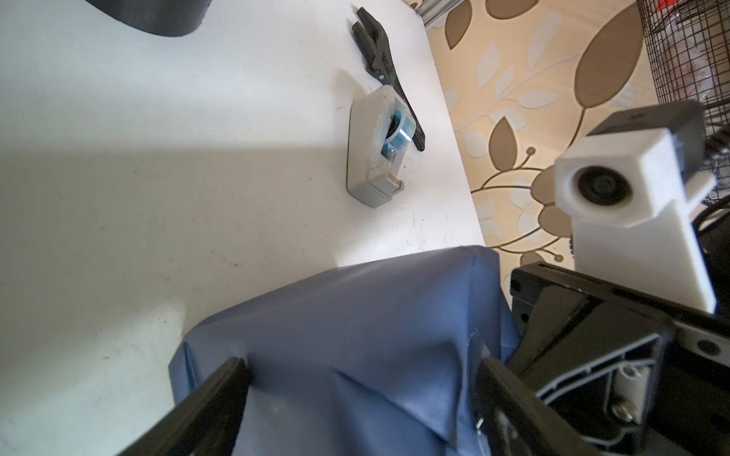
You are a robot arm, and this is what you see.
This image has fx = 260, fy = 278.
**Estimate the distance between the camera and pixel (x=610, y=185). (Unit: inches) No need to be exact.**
4 inches

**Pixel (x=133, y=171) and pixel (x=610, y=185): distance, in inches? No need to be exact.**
9 inches

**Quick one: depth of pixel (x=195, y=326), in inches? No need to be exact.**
6 inches

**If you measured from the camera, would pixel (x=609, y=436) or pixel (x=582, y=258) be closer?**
Pixel (x=609, y=436)

